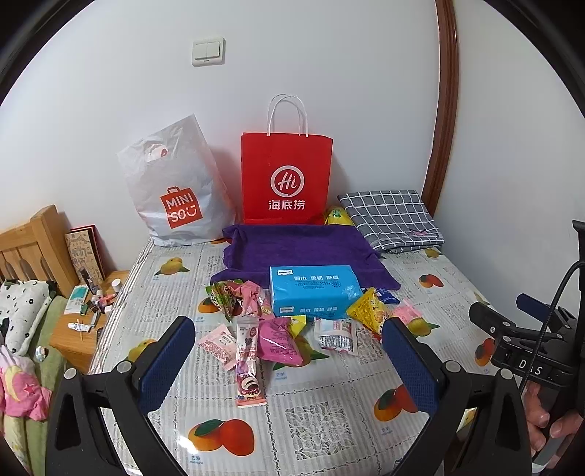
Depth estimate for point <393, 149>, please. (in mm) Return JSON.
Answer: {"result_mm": 655}
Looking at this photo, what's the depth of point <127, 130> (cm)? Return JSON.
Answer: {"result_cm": 45.9}
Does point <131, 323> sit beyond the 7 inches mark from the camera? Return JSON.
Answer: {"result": true}
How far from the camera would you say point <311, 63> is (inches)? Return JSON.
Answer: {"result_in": 18.1}
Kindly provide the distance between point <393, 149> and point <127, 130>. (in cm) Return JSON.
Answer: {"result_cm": 86.1}
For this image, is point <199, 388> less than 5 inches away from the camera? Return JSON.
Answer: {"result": false}
